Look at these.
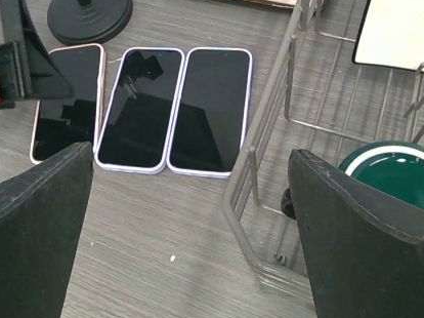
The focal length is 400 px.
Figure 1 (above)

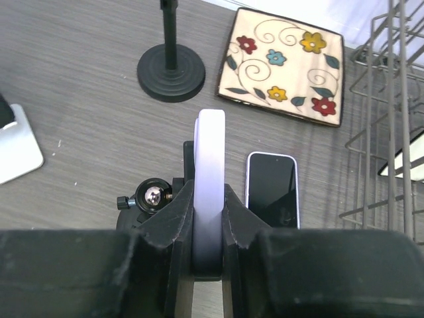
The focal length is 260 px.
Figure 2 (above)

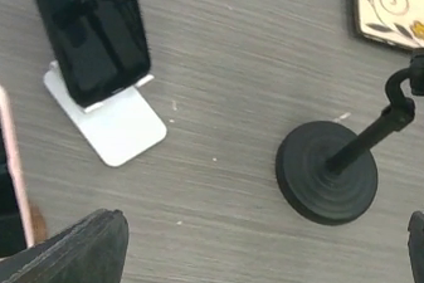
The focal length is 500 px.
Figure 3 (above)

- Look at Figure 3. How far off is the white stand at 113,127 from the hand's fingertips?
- The distance separating the white stand at 113,127 from the fingertips is 338 mm.
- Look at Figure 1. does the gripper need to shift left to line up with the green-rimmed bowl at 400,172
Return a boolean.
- False
